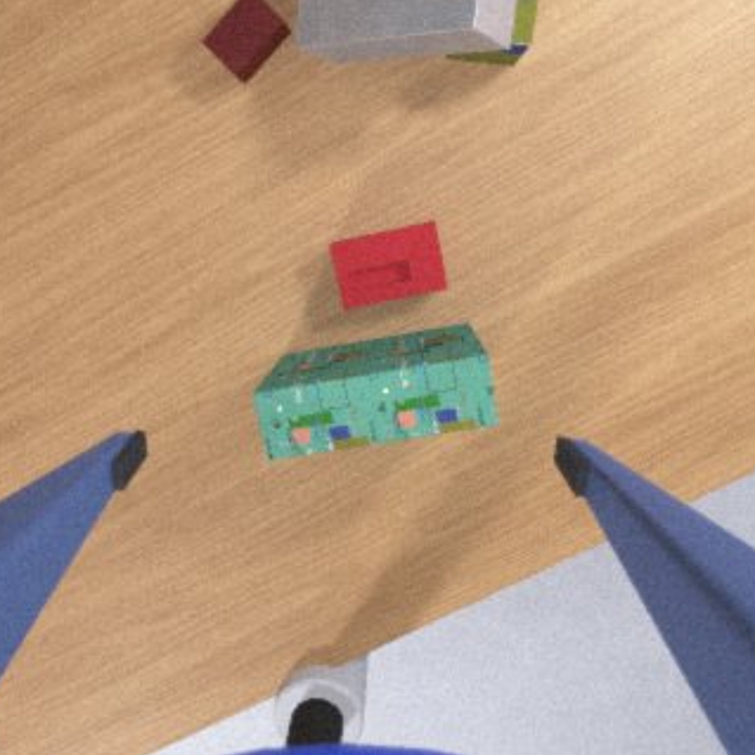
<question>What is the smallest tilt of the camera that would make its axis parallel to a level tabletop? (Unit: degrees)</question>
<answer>74 deg</answer>
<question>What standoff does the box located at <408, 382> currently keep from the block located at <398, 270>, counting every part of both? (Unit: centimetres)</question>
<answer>3 cm</answer>
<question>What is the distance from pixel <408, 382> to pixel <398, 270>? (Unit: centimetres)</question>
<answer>12 cm</answer>
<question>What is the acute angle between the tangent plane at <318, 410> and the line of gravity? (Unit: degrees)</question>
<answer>90 deg</answer>
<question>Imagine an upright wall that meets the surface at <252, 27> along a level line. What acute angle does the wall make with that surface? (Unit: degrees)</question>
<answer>90 deg</answer>
